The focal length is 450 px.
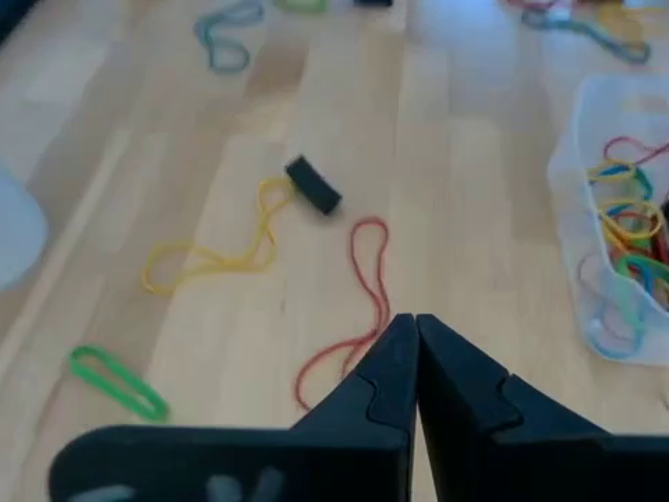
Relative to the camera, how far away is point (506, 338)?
0.964 feet

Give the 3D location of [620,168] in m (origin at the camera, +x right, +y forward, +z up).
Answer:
(0.240, 0.364, 0.070)

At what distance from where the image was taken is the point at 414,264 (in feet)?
1.062

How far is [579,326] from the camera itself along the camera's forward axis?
0.297 m

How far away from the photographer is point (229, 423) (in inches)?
10.45

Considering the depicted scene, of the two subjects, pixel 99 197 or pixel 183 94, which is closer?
pixel 99 197

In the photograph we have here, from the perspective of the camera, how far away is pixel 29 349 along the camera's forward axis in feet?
0.947

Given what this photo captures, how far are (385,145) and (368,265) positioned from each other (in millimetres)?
120

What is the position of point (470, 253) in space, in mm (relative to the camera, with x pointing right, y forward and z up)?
(100, 328, -2)

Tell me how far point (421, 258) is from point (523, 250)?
0.257ft

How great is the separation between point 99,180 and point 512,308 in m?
0.325

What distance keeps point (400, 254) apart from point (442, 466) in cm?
25.5

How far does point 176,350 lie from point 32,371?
0.085m

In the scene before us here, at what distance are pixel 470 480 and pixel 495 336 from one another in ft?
0.816

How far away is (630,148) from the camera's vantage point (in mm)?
389

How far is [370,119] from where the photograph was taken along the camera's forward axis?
401 millimetres

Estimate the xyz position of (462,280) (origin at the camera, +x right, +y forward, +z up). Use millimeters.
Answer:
(91, 316, -21)

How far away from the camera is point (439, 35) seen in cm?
46.9

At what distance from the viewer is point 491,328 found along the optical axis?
0.298 metres

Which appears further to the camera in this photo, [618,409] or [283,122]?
[283,122]

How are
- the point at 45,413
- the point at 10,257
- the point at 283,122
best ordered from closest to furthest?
the point at 45,413 → the point at 10,257 → the point at 283,122

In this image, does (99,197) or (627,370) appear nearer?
(627,370)

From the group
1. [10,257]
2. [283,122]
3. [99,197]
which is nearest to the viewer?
[10,257]
